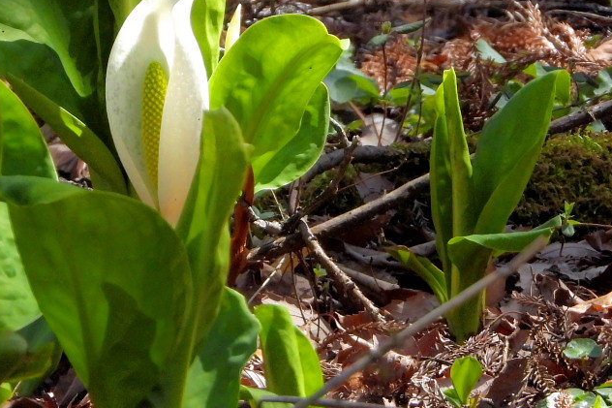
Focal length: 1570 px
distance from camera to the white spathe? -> 772 mm
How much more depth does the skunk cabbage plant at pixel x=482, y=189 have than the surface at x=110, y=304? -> 305 mm
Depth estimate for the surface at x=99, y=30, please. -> 855 mm
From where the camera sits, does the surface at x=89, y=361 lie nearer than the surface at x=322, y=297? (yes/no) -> yes
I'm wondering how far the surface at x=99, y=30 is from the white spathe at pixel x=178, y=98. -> 105 mm
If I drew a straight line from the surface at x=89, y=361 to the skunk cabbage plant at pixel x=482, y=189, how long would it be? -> 369 mm
